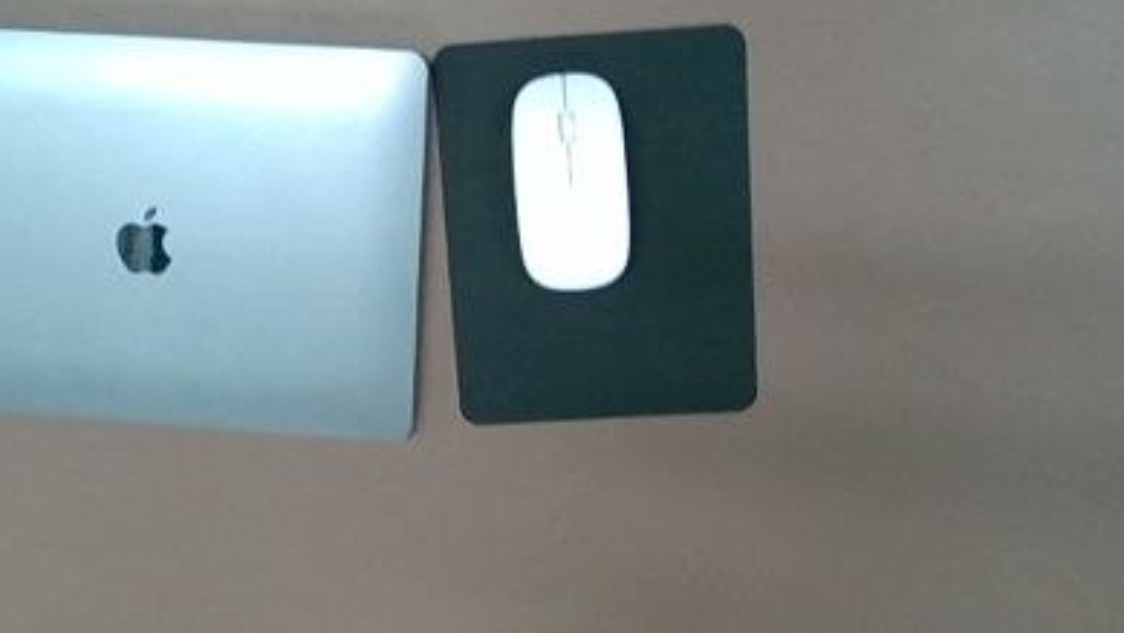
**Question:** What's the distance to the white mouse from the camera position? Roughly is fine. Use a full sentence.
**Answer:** The white mouse lies at roughly 23 in from the camera.

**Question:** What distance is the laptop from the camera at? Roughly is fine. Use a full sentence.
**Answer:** The laptop sits 24 in from the camera.

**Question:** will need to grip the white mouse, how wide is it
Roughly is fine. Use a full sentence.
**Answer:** A gripper closing on the white mouse needs an opening of about 2 in.

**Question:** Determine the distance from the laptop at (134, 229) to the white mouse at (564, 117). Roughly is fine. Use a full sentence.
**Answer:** The actual distance between the laptop at (134, 229) and the white mouse at (564, 117) is close to 9 in.

